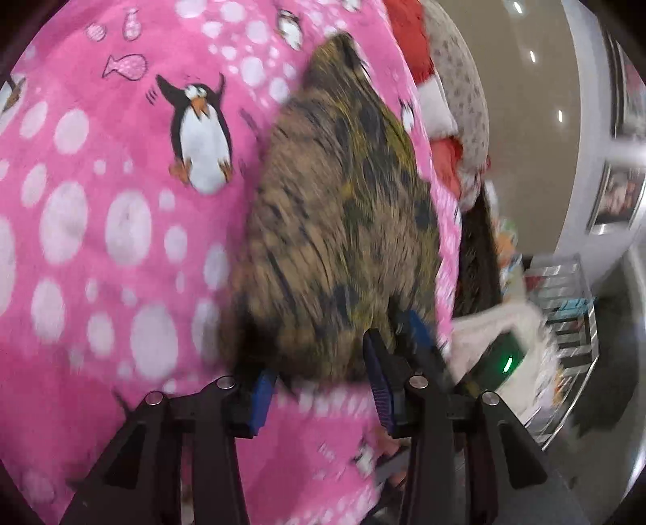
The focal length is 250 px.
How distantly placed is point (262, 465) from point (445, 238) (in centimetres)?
63.6

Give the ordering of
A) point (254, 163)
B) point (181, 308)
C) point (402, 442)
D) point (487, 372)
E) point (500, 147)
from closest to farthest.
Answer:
point (181, 308) → point (254, 163) → point (487, 372) → point (402, 442) → point (500, 147)

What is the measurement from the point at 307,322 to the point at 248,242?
0.041 meters

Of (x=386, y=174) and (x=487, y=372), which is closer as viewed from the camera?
(x=487, y=372)

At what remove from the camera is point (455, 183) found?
3.268 ft

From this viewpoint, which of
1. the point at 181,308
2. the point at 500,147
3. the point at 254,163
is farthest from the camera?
the point at 500,147

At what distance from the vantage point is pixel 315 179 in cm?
11.4

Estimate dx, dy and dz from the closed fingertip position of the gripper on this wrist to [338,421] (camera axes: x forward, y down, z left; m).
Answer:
(0.024, 0.072, -0.011)

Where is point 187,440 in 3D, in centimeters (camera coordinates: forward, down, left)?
(6.3, 5.9, 4.8)

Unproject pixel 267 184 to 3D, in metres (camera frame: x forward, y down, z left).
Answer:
(0.094, -0.035, 0.022)

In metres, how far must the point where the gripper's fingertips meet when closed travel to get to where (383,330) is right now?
0.089

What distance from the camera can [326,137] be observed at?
11.9cm

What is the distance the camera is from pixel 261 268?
0.089 m

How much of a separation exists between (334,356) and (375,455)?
176 mm

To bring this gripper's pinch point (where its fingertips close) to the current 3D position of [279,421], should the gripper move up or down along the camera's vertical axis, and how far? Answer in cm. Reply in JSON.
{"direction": "down", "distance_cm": 4.2}

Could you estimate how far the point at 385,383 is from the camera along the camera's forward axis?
7.9 centimetres

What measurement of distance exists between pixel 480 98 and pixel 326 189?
1.149 m

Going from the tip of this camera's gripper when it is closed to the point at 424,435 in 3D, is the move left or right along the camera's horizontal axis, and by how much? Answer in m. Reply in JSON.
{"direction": "right", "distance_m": 0.027}

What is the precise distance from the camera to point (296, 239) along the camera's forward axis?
0.101 meters

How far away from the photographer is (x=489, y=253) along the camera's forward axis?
121.4 cm

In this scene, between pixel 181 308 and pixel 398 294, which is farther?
pixel 398 294

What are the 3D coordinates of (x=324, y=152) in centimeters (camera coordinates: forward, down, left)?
(11.9, -6.2, -0.1)

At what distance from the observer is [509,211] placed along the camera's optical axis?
4.937ft

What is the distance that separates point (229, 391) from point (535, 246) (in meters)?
2.626

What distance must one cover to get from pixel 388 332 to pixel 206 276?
6.70 inches

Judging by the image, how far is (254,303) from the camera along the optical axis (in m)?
0.086
